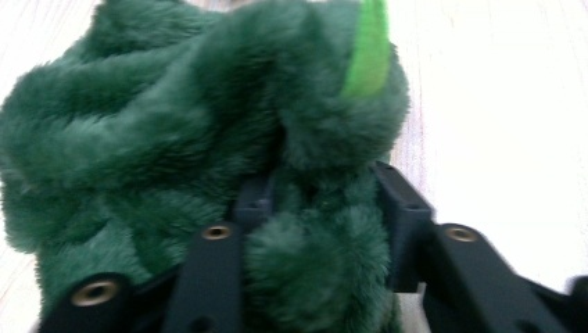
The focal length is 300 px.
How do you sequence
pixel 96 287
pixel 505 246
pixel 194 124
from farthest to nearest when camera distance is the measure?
pixel 505 246, pixel 194 124, pixel 96 287

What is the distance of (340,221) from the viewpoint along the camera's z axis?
8.1 centimetres

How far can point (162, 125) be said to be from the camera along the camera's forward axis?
7.9 centimetres

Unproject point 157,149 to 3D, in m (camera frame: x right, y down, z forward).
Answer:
(-0.037, -0.005, 0.082)

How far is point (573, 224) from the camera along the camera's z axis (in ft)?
0.334

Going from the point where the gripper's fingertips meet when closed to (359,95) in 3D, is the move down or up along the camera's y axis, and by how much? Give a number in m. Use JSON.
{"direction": "up", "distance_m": 0.024}

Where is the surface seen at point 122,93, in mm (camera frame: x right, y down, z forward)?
(-50, -21, 87)

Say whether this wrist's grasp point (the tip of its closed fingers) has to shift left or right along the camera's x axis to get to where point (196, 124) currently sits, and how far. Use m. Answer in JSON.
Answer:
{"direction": "left", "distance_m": 0.035}

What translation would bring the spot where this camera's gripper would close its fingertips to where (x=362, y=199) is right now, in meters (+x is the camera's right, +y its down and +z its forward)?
(0.010, 0.002, -0.030)

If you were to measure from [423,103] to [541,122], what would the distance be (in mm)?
45

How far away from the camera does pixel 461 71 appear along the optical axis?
13.5 cm

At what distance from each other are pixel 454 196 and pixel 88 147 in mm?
123

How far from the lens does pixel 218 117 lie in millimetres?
81

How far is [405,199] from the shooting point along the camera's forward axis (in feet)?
0.253

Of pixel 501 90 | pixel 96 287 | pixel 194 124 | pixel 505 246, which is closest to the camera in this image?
pixel 96 287

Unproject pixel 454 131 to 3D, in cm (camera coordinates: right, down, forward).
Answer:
(6.6, -1.5, 12.4)

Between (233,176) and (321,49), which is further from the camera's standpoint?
(233,176)

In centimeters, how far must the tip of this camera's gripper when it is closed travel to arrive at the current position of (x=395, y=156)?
3.6

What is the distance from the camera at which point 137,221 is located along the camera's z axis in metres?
0.090

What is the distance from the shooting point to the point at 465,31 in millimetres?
144

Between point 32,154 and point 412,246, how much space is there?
10.8 cm

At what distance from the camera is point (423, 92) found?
134 mm

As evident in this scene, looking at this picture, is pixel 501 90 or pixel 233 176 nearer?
pixel 233 176

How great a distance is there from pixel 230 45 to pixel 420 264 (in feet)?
0.233

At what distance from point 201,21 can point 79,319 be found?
8.5 cm

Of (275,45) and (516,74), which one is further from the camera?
(516,74)
